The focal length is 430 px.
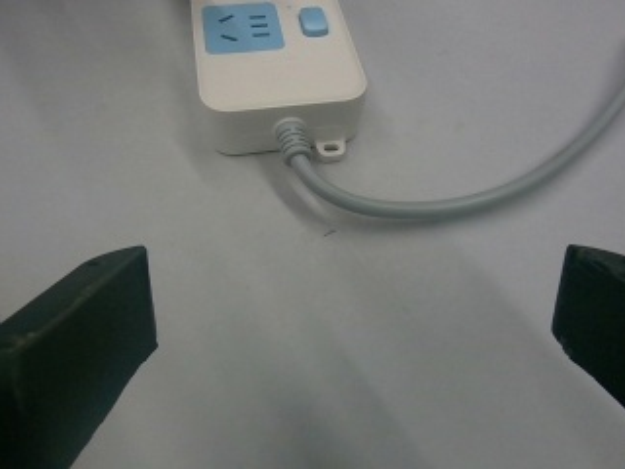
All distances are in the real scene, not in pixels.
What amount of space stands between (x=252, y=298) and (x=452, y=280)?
75 mm

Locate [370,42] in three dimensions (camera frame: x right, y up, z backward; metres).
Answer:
(0.031, 0.105, -0.230)

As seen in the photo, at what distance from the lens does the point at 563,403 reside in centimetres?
14.0

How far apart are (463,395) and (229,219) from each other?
10.7 cm

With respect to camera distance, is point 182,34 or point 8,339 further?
point 182,34

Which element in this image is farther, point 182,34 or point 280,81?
point 182,34

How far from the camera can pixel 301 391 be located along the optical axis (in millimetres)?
139

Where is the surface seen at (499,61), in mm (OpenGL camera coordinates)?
(100, 93, -226)

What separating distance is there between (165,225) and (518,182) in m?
0.147

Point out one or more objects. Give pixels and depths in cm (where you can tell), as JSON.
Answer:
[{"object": "cord", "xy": [489, 198]}, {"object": "power strip", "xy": [280, 67], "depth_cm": 17.6}]

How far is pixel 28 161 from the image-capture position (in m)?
0.180

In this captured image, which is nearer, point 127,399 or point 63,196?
point 127,399

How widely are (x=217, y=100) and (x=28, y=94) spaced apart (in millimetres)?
103

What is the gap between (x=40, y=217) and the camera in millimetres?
167

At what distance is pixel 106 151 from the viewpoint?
7.26 inches

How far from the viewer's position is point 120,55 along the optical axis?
216 millimetres

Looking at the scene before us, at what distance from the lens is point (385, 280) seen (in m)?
0.160

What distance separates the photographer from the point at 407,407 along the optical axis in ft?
0.452
